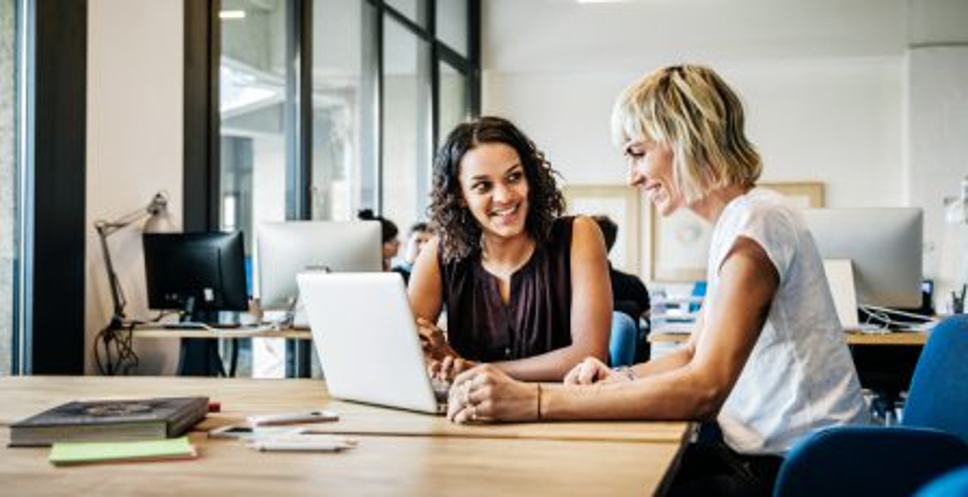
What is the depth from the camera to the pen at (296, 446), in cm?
138.2
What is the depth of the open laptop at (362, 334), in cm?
169.4
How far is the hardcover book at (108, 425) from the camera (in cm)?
144.3
